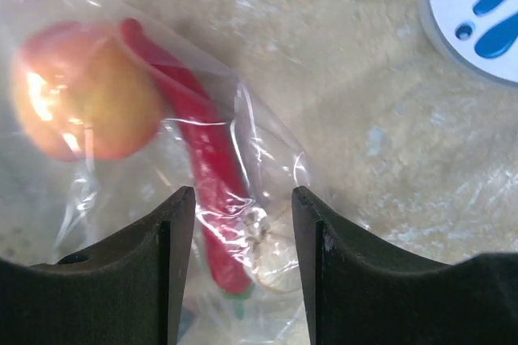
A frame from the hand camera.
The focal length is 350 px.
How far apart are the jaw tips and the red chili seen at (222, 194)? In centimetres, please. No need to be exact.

4cm

